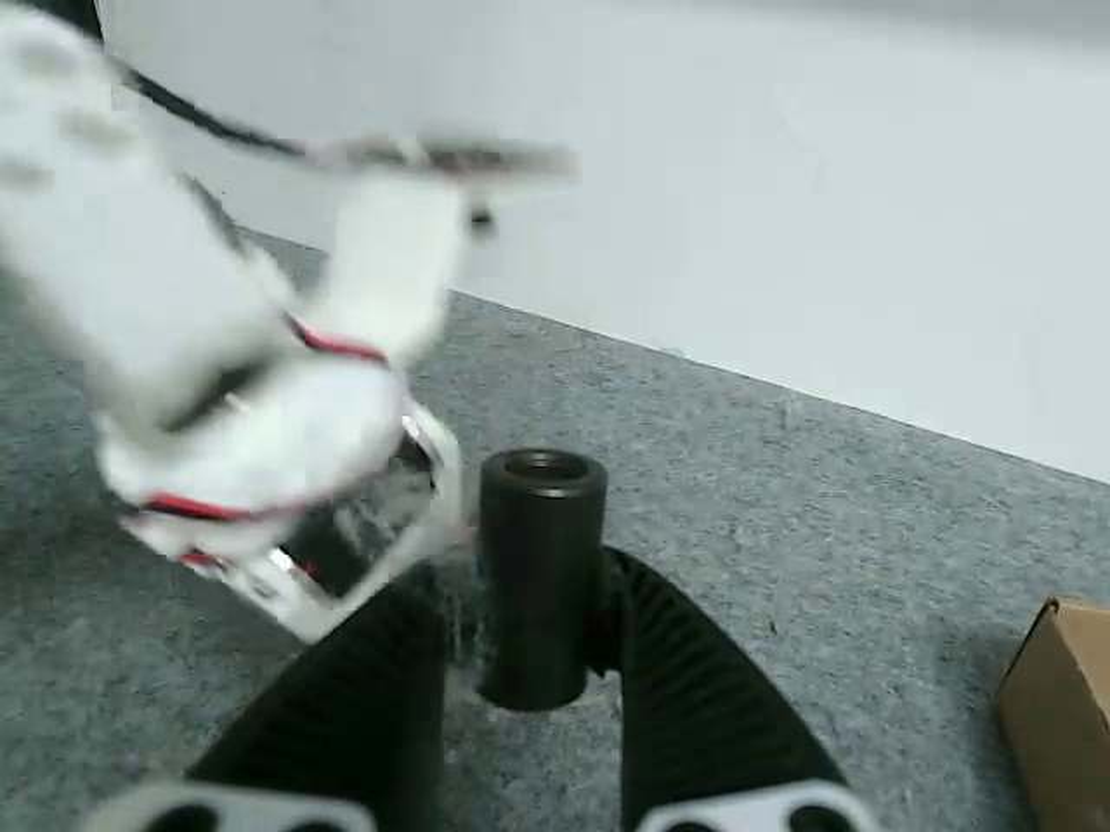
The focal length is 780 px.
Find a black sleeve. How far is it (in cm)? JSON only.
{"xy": [540, 555], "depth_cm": 11.7}
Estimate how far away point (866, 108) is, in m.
0.395
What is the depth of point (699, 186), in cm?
45.3
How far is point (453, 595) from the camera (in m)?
0.119
